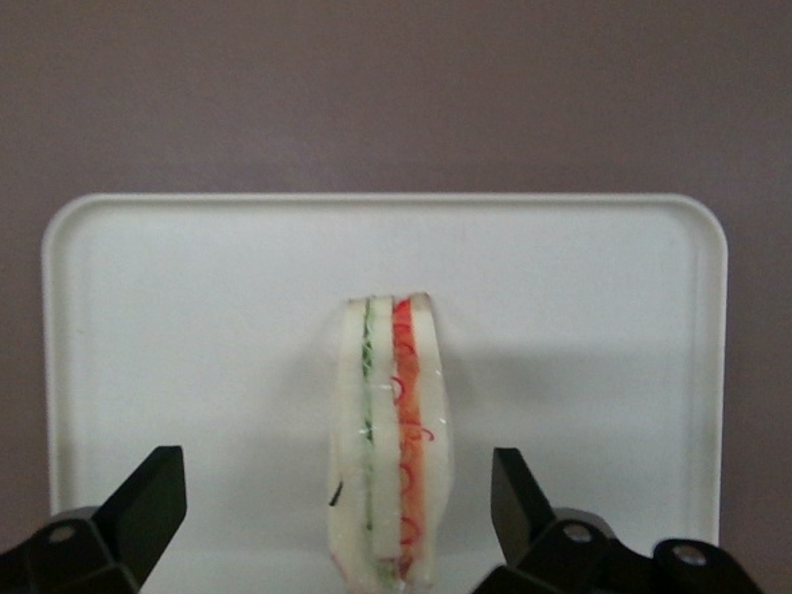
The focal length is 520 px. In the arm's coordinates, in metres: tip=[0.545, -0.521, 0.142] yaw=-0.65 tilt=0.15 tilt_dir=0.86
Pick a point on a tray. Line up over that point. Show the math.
Tray: at (194, 307)
Spot straight below the gripper: (352, 403)
Offset right in the picture ≈ -0.092 m
Offset up in the picture ≈ 0.040 m
Picture right, in the arm's axes = (cos(yaw), sin(yaw)) = (cos(-0.65), sin(-0.65)) = (0.796, -0.605)
Picture up, in the arm's axes = (-sin(yaw), cos(yaw)) = (0.605, 0.796)
Move = offset right * picture right + offset up * picture up = -0.092 * (0.796, -0.605) + 0.040 * (0.605, 0.796) = (-0.049, 0.087) m
New position = tip + move = (0.545, -0.521) + (-0.049, 0.087) = (0.496, -0.434) m
Distance to move = sqrt((-0.049)^2 + 0.087^2) = 0.100 m
Lined up to begin with (within 0.02 m)? 0.100 >= 0.02, so no
